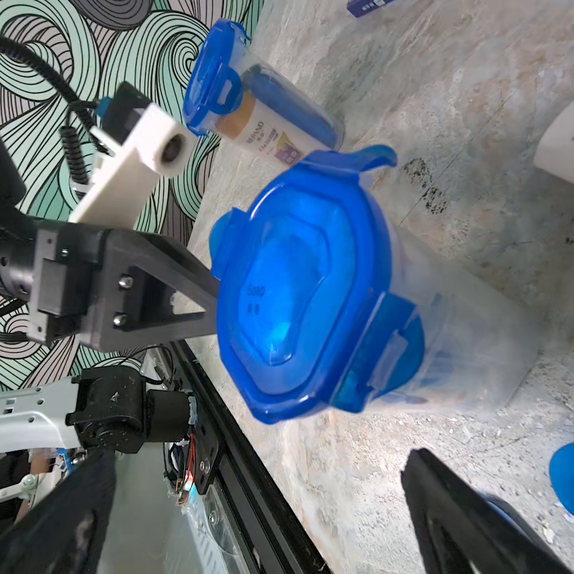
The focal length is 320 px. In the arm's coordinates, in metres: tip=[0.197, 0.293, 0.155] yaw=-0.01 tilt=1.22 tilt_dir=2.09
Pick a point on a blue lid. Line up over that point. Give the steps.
Blue lid: pixel (213, 72)
Where the gripper would land: (483, 469)
Error right in the picture ≈ -0.060 m
Error up in the picture ≈ 0.261 m
Picture right, in the arm's axes = (cos(yaw), sin(yaw)) = (cos(-0.01), sin(-0.01)) = (1.000, -0.010)
Picture up, in the arm's axes = (-sin(yaw), cos(yaw)) = (0.010, 1.000)
Move = error right × picture right + error up × picture up = -0.060 × (1.000, -0.010) + 0.261 × (0.010, 1.000) = (-0.057, 0.262) m
Target = tip + move = (0.197, 0.293) + (-0.057, 0.262) = (0.140, 0.555) m
Distance to move = √((-0.057)² + 0.262²) = 0.268 m
Lined up to begin with (within 0.02 m)? 0.268 ≥ 0.02, so no
